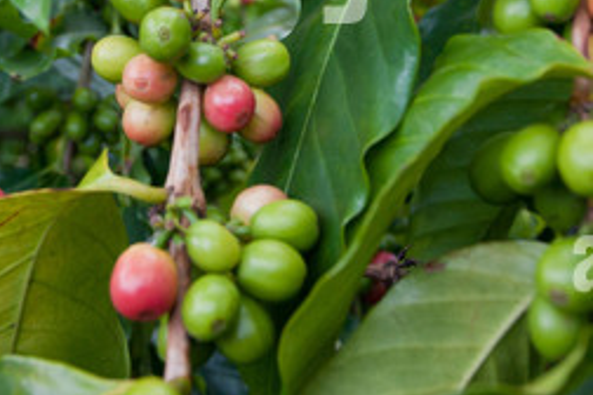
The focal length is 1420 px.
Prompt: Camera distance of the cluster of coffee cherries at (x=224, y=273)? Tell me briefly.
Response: Looks like 28.5 cm.

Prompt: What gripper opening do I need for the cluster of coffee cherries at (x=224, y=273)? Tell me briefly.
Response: Somewhere near 4.2 cm.

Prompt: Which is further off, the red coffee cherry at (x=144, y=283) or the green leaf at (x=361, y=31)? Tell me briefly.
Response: The green leaf, by depth.

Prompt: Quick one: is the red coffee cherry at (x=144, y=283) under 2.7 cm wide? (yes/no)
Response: yes

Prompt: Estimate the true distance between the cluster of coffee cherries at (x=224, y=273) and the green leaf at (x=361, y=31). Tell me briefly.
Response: Around 6.9 cm, point to point.

